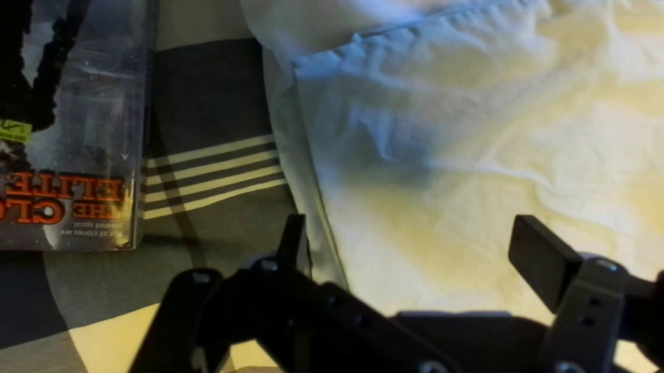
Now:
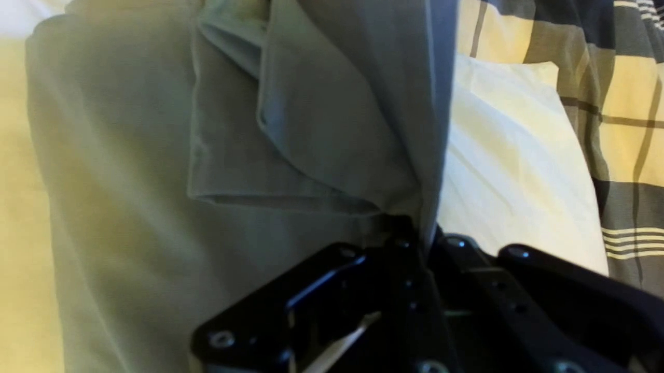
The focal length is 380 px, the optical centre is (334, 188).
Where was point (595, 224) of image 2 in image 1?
out of view
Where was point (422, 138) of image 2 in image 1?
out of view
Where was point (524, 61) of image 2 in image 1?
out of view
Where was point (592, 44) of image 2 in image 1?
out of view
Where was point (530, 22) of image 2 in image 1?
out of view
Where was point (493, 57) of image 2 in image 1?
out of view
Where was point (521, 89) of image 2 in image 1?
out of view
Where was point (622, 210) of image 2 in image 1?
out of view
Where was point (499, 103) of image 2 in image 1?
out of view
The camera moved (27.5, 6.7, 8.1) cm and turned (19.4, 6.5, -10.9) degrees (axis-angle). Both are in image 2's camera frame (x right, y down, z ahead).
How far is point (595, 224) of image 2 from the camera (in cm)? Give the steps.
Same point in image 1: out of view, so can't triangulate
Estimated depth ≈ 32.6 cm
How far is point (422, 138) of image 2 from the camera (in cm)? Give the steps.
Same point in image 1: out of view, so can't triangulate
Estimated depth ≈ 13.1 cm
